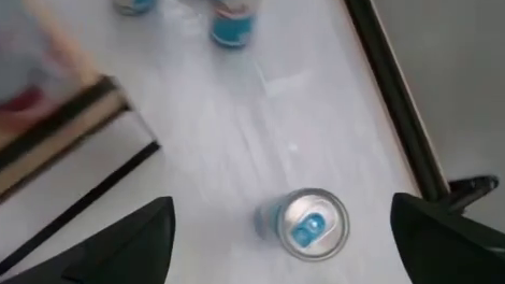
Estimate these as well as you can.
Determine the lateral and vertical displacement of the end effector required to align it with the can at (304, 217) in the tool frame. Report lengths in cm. 2.8 centimetres right and 7.1 centimetres down.
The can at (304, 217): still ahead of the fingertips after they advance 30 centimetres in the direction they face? No.
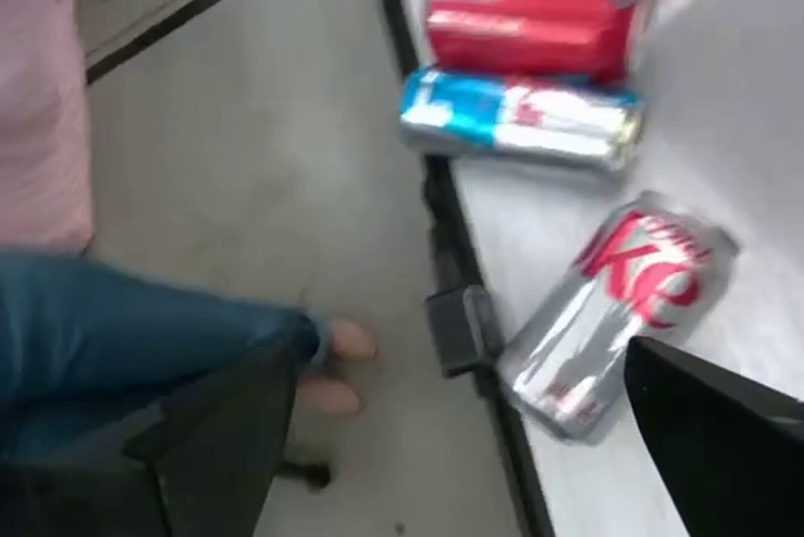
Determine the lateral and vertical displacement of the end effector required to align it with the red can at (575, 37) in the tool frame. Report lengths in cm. 7.0 centimetres right and 8.0 centimetres up.
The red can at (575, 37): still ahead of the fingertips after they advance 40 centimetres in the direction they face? No.
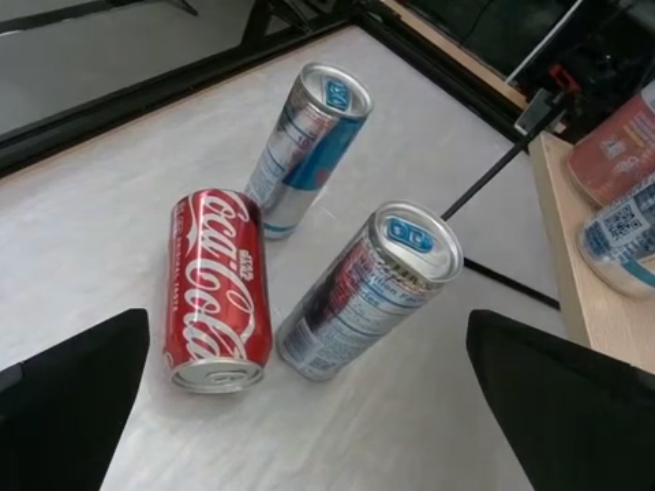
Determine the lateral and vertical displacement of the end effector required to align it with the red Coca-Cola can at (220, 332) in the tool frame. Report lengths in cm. 3.4 centimetres left and 6.6 centimetres down.
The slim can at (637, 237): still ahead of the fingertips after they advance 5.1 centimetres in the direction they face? Yes.
